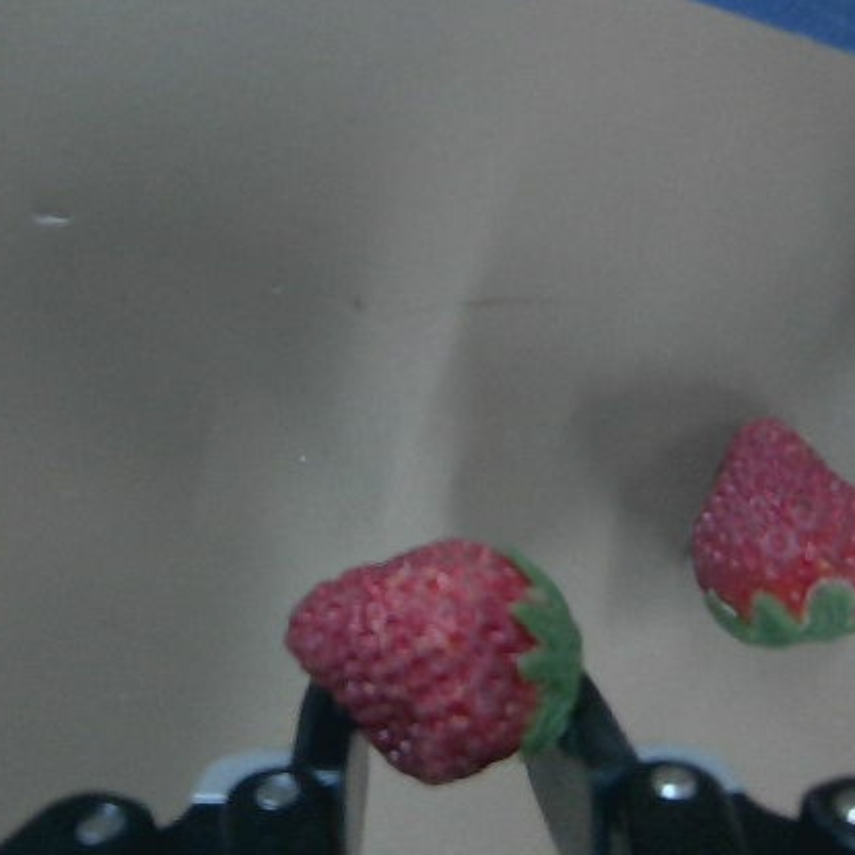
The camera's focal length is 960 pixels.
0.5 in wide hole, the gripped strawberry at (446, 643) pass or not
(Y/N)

N

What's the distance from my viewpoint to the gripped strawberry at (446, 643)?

12.0 cm

